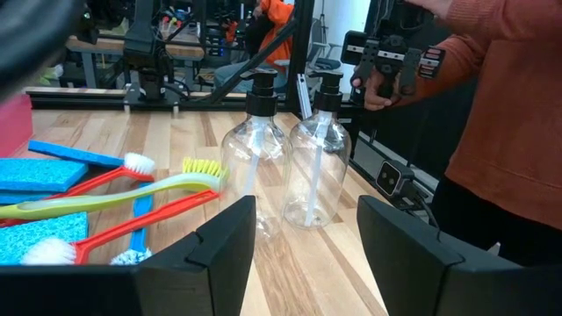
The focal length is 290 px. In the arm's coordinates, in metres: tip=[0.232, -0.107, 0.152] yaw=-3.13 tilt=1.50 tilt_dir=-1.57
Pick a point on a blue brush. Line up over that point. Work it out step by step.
Blue brush: at (51, 149)
Going straight down, the gripper lands: below the image
Error right in the image ≈ -0.332 m
Error up in the image ≈ 0.280 m
Image right, in the arm's axes = (cos(yaw), sin(yaw)) = (cos(-3.13), sin(-3.13)) = (-1.000, -0.012)
Image up, in the arm's axes = (-sin(yaw), cos(yaw)) = (0.012, -1.000)
Move = error right × image right + error up × image up = -0.332 × (-1.000, -0.012) + 0.280 × (0.012, -1.000) = (0.335, -0.276) m
Goal = tip + move = (0.232, -0.107) + (0.335, -0.276) = (0.567, -0.383) m
Length of the move = √(0.335² + (-0.276)²) = 0.434 m
Lined up before moving (within 0.02 m)? 0.434 ≥ 0.02, so no
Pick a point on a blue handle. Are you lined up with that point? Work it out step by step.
Blue handle: at (143, 203)
Going straight down, the gripper lands: below the image
Error right in the image ≈ -0.173 m
Error up in the image ≈ 0.207 m
Image right, in the arm's axes = (cos(yaw), sin(yaw)) = (cos(-3.13), sin(-3.13)) = (-1.000, -0.012)
Image up, in the arm's axes = (-sin(yaw), cos(yaw)) = (0.012, -1.000)
Move = error right × image right + error up × image up = -0.173 × (-1.000, -0.012) + 0.207 × (0.012, -1.000) = (0.175, -0.205) m
Goal = tip + move = (0.232, -0.107) + (0.175, -0.205) = (0.407, -0.312) m
Length of the move = √(0.175² + (-0.205)²) = 0.270 m
Lined up (within 0.02 m)? 0.270 ≥ 0.02, so no
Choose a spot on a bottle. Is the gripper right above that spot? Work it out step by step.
Bottle: at (320, 140)
Going straight down, the gripper lands: below the image
Error right in the image ≈ 0.034 m
Error up in the image ≈ 0.199 m
Image right, in the arm's axes = (cos(yaw), sin(yaw)) = (cos(-3.13), sin(-3.13)) = (-1.000, -0.012)
Image up, in the arm's axes = (-sin(yaw), cos(yaw)) = (0.012, -1.000)
Move = error right × image right + error up × image up = 0.034 × (-1.000, -0.012) + 0.199 × (0.012, -1.000) = (-0.032, -0.199) m
Goal = tip + move = (0.232, -0.107) + (-0.032, -0.199) = (0.200, -0.306) m
Length of the move = √((-0.032)² + (-0.199)²) = 0.202 m
Lined up (within 0.02 m)? 0.202 ≥ 0.02, so no
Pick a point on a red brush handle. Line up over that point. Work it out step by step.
Red brush handle: at (190, 202)
Going straight down, the gripper lands: below the image
Error right in the image ≈ -0.114 m
Error up in the image ≈ 0.204 m
Image right, in the arm's axes = (cos(yaw), sin(yaw)) = (cos(-3.13), sin(-3.13)) = (-1.000, -0.012)
Image up, in the arm's axes = (-sin(yaw), cos(yaw)) = (0.012, -1.000)
Move = error right × image right + error up × image up = -0.114 × (-1.000, -0.012) + 0.204 × (0.012, -1.000) = (0.116, -0.203) m
Goal = tip + move = (0.232, -0.107) + (0.116, -0.203) = (0.348, -0.310) m
Length of the move = √(0.116² + (-0.203)²) = 0.234 m
Lined up before moving (within 0.02 m)? 0.234 ≥ 0.02, so no
